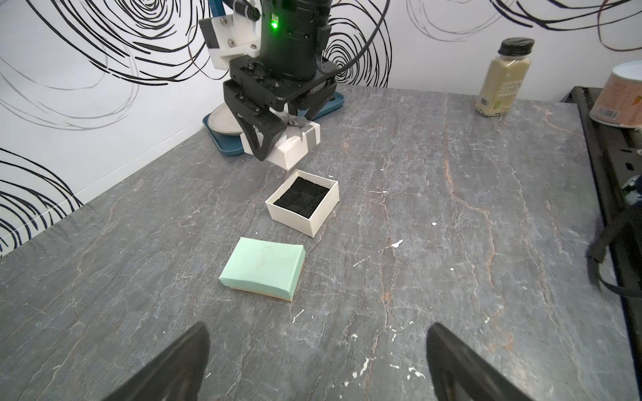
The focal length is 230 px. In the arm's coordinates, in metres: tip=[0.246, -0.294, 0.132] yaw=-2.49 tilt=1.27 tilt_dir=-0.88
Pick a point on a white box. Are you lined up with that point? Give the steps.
White box: pixel (308, 226)
Spot straight below the gripper: (341, 387)
Gap right in the image ≈ -0.029 m
Gap up in the image ≈ 0.149 m
Image right, in the arm's axes = (cos(yaw), sin(yaw)) = (cos(-2.49), sin(-2.49)) = (-0.795, -0.606)
Image up, in the arm's axes = (-sin(yaw), cos(yaw)) = (0.606, -0.795)
Move = gap right × image right + gap up × image up = -0.029 × (-0.795, -0.606) + 0.149 × (0.606, -0.795) = (0.113, -0.101) m
New position = tip + move = (0.246, -0.294) + (0.113, -0.101) = (0.359, -0.395) m
Distance to move = √(0.113² + (-0.101)²) = 0.152 m
Lined up (within 0.02 m)? 0.152 ≥ 0.02, so no
